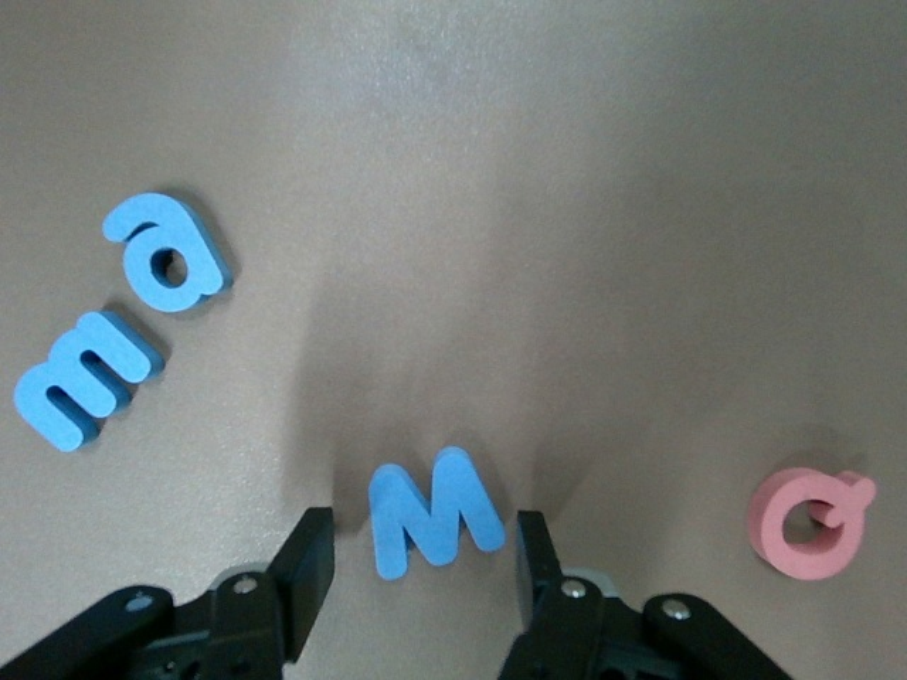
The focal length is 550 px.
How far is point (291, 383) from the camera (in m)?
0.160
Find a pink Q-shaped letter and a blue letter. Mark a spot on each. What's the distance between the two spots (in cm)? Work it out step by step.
Pink Q-shaped letter: at (839, 499), depth ≈ 16.3 cm
Blue letter: at (54, 393), depth ≈ 15.3 cm
Difference in the image plane ≈ 23.0 cm
Depth difference = 16.3 − 15.3 = 1.0 cm
Straight-line distance = √(difference in the image plane² + depth difference²) = √(23.0² + 1.0²) = 23.0 cm
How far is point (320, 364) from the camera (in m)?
0.160
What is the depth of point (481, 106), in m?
0.157
